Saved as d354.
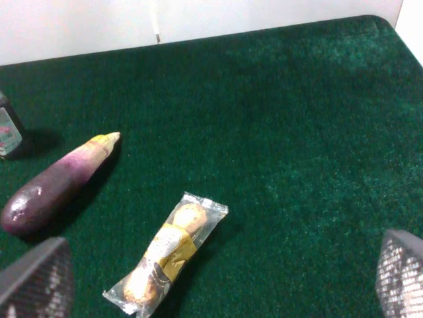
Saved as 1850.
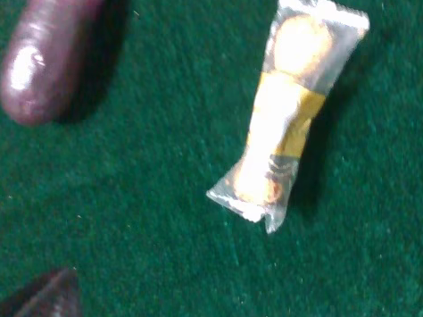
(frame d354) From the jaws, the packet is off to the left as seen in the photo.
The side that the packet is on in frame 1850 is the right.
